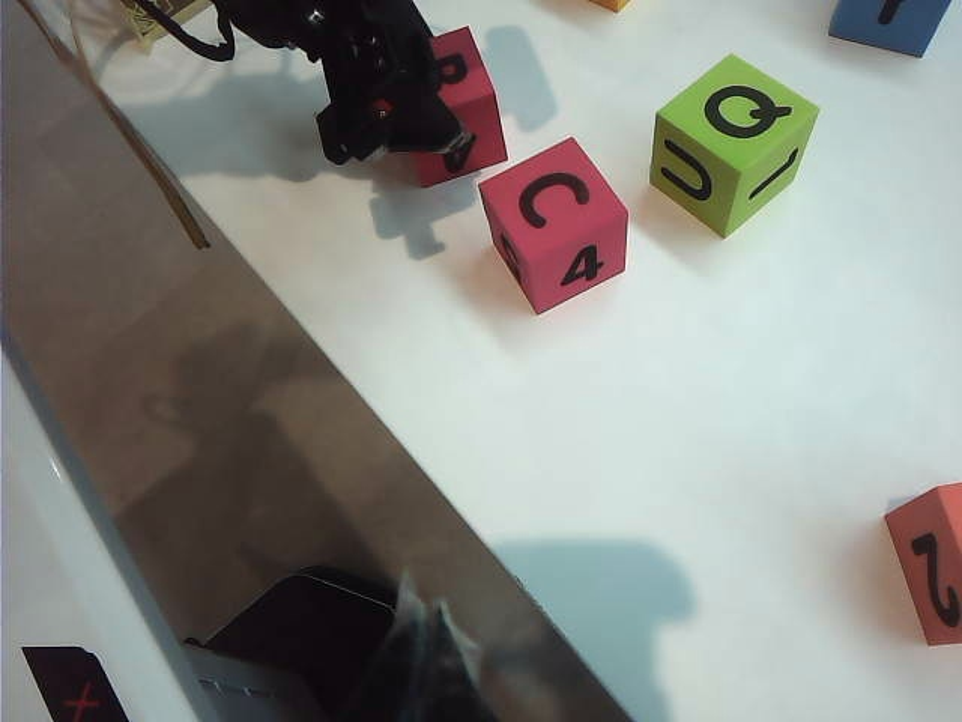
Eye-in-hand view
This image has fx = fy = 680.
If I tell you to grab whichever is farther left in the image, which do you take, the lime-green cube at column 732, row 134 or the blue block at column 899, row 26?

the lime-green cube

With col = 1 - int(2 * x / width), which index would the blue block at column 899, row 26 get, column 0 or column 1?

column 0

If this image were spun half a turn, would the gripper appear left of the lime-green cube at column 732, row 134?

no

